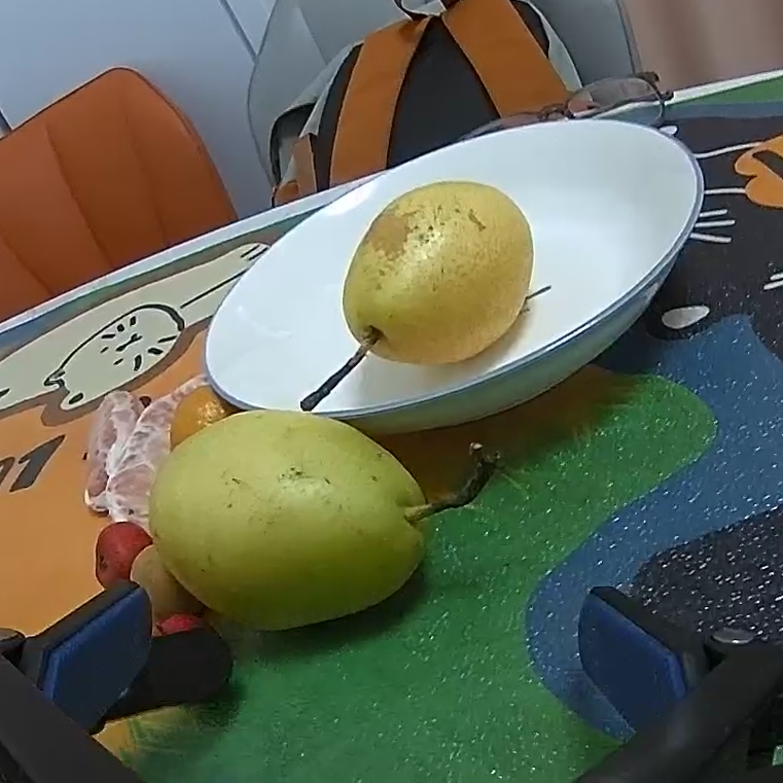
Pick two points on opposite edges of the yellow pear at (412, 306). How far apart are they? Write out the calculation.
Real span ≈ 5.7 cm
Edges: (381, 209), (431, 366)
Apparent span = sqrt((431 - 381)^2 + (366 - 209)^2) = 165 px
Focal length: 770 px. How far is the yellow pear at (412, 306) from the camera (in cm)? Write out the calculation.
Distance from the camera = focal length * real span / apparent span = 770 * 5.7 / 165 = 26.6 cm
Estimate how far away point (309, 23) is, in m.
0.848
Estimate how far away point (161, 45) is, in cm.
106.9
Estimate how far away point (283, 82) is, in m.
0.861
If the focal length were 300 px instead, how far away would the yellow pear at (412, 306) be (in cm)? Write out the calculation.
Distance from the camera = focal length * real span / apparent span = 300 * 5.7 / 165 = 10.4 cm
